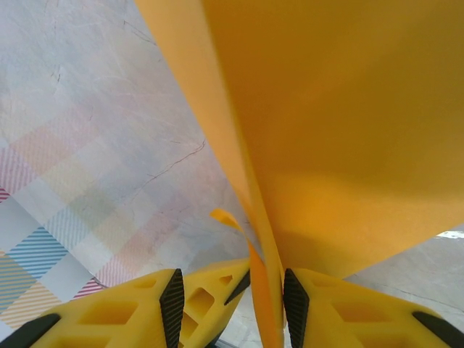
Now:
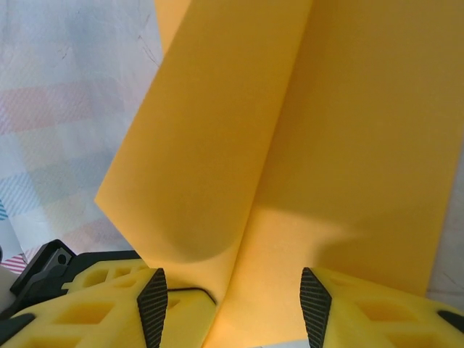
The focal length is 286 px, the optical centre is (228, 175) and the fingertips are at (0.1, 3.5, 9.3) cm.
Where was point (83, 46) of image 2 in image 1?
[73, 59]
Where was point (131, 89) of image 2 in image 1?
[135, 79]
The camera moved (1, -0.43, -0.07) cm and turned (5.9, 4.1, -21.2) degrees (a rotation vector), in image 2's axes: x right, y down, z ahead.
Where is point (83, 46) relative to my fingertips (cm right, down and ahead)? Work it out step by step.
In image 1: (73, 59)
Lens distortion: small, but the parallax is too slight for a reliable depth
Estimated depth ≈ 14.9 cm
Right of the camera ≈ -7.7 cm
Down from the camera ≈ -6.8 cm
Offset = (right, down, depth) - fingertips = (-7.7, -6.8, 14.9) - (0.1, 3.5, 9.3) = (-7.8, -10.3, 5.6) cm
Is that point where the fingertips would close? no
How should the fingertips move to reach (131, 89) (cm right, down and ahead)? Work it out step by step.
In image 1: (135, 79)
Lens distortion: small
Corrected for the turn = (135, 79) rotated by (-5.9, -4.1, 21.2) degrees = (152, 78)
Disparity in x = 152 - 131 = 21 px
Pixels from centre = 152 - 228 = -76 px
Depth = (focal length · move right - pixels from centre · move ahead) / disparity = (286 · 1 - (-76) · (-0.07)) / 21 = (286 - 5.32) / 21 = 280.68 / 21 = 13.4 cm
Right of the camera = (x - centre x) · depth / focal length = (131 - 228) · 13.4 / 286 = -4.5 cm
Down from the camera = (y - centre y) · depth / focal length = (89 - 175) · 13.4 / 286 = -4.0 cm
Offset = (right, down, depth) - fingertips = (-4.5, -4.0, 13.4) - (0.1, 3.5, 9.3) = (-4.6, -7.5, 4.1) cm
Is that point where the fingertips would close? no
